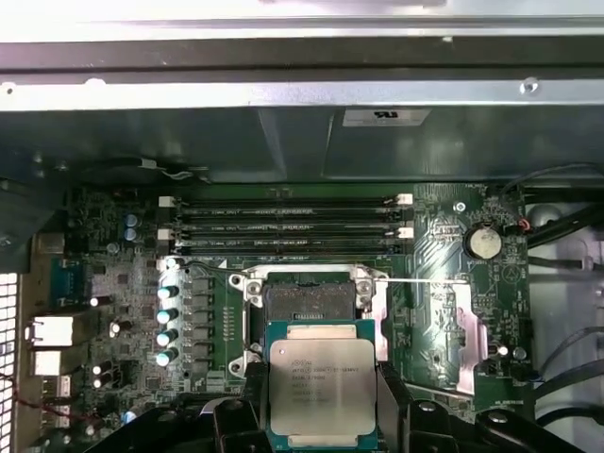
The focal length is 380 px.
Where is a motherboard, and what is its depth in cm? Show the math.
Position in the image: (183, 271)
Edges: (73, 319), (529, 309)
Apparent span = √((529 − 73)² + (319 − 309)²) = 456 px
Real span ≈ 28.3 cm
Depth = focal length × real span ÷ apparent span = 380 × 28.3 ÷ 456 = 23.6 cm
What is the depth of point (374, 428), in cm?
14.9
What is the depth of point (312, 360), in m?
0.151
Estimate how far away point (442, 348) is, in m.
0.239
